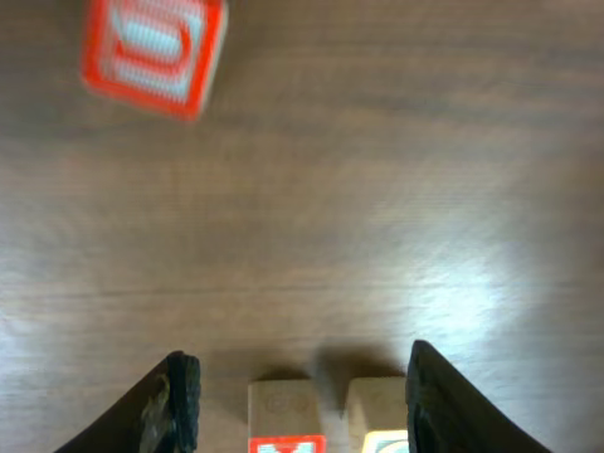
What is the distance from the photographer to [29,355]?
0.17m

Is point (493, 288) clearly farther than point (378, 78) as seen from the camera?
Yes

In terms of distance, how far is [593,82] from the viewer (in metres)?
0.15

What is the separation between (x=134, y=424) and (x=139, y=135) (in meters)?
0.10

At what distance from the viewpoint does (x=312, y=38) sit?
0.437 feet

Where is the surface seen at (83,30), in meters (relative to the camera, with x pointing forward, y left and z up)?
(0.125, 0.068, 0.061)

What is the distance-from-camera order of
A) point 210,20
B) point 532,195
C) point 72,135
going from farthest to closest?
point 532,195, point 72,135, point 210,20

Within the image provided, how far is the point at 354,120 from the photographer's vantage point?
0.477ft

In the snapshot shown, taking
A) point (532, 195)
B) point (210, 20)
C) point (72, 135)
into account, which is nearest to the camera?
point (210, 20)

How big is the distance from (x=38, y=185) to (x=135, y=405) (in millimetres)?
108

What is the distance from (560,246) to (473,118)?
0.236ft

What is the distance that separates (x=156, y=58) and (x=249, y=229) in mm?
72

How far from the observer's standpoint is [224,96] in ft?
0.45

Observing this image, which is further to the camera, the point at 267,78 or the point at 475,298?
the point at 475,298

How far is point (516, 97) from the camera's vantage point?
149mm

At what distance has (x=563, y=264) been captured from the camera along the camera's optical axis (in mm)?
180

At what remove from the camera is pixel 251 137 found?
14.4cm

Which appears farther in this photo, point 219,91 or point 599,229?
point 599,229

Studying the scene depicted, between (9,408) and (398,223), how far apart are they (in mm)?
190

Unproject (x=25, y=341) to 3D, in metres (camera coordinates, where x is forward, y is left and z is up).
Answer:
(0.166, 0.116, -0.048)

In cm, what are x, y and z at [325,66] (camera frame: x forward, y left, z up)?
(13.7, -0.8, 5.4)

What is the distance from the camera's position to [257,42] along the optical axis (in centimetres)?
13.2

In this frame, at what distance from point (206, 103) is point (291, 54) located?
33 millimetres
